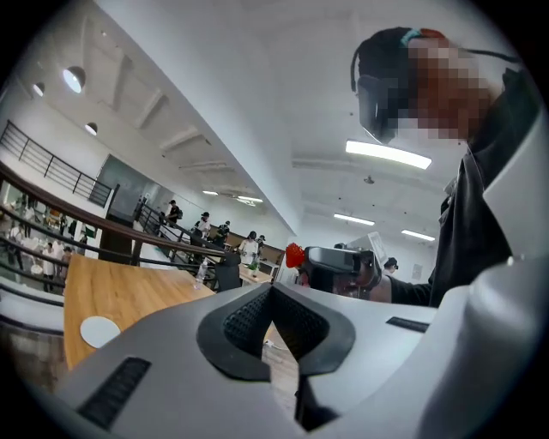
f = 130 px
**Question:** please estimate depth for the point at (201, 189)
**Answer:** Roughly 522.5 centimetres.

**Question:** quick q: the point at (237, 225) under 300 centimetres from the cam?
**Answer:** no

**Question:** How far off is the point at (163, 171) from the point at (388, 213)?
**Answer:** 704.9 centimetres or so.

